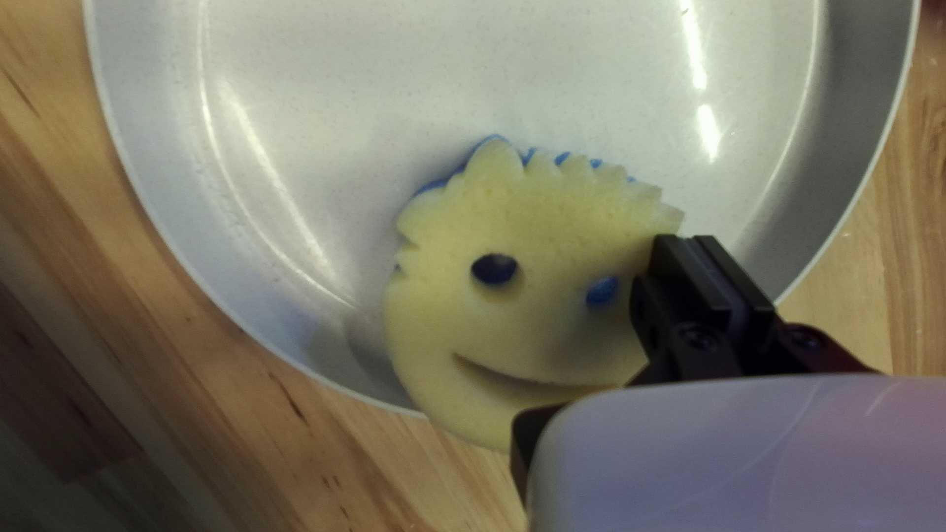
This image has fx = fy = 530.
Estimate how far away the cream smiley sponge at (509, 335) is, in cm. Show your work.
Physical size ~ 9.6 cm
Endpoints: (482, 444), (555, 158)
Apparent size = sqrt((555 - 482)**2 + (444 - 158)**2) = 295 px
Depth = focal length * physical size / apparent size = 530 * 9.6 / 295 = 17.2 cm
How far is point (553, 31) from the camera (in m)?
0.176
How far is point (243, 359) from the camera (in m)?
0.203
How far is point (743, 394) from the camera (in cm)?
7.8
